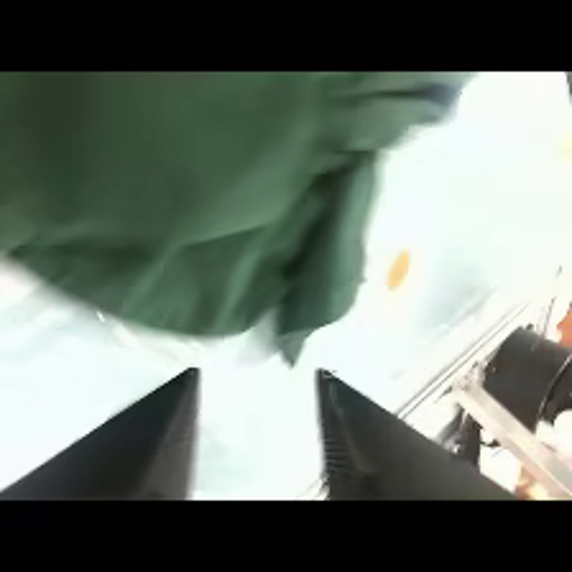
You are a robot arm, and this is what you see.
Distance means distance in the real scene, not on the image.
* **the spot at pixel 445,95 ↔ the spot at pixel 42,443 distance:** 33.9 centimetres.
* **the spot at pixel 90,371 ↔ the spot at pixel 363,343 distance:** 25.4 centimetres.
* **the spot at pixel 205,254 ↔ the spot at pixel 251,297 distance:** 5.3 centimetres.
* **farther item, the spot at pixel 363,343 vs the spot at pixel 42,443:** The spot at pixel 363,343.
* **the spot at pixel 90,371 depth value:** 30.4 centimetres.
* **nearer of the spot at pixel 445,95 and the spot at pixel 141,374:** The spot at pixel 141,374.
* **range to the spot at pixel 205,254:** 32.4 centimetres.
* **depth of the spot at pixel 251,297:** 36.7 centimetres.
